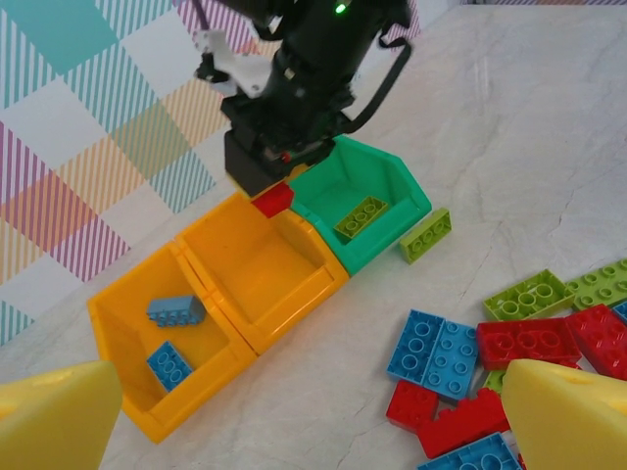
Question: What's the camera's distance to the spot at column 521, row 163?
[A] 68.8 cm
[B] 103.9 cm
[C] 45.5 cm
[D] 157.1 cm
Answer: [C] 45.5 cm

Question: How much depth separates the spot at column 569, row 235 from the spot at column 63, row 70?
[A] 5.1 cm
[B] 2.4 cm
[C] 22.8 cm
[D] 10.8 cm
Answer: [D] 10.8 cm

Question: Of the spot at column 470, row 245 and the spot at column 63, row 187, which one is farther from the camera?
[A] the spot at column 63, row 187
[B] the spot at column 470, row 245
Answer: [A] the spot at column 63, row 187

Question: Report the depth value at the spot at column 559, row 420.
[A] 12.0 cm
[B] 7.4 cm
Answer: [B] 7.4 cm

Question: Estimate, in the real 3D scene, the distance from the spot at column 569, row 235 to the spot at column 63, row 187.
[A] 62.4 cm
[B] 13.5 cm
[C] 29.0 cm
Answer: [A] 62.4 cm

